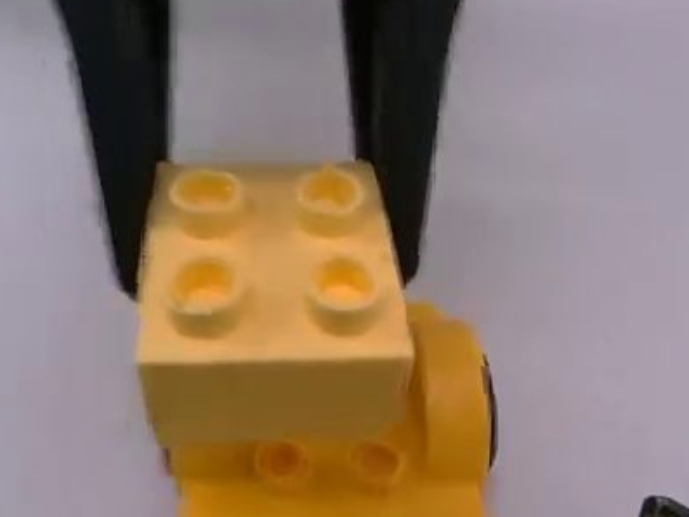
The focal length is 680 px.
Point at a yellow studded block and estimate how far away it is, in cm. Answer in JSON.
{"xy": [273, 313], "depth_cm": 8.4}
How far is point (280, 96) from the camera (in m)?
0.24
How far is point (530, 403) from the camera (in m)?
0.16
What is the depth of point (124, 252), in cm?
9.8
